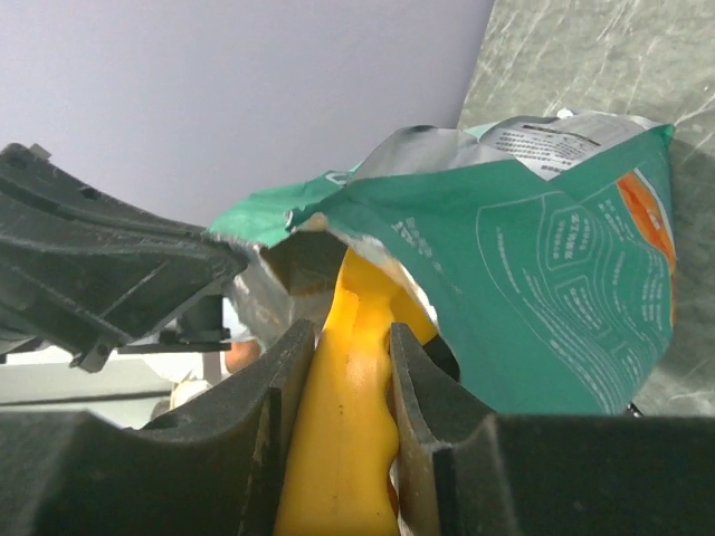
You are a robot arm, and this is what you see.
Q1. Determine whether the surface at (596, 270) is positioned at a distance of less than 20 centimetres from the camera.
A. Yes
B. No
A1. B.

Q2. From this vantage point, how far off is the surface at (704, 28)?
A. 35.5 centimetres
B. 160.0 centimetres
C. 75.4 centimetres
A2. A.

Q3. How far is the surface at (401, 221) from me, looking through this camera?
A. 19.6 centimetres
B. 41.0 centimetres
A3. A.

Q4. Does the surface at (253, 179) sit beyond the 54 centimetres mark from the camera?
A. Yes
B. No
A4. A.

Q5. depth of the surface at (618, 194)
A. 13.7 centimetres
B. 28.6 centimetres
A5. B.

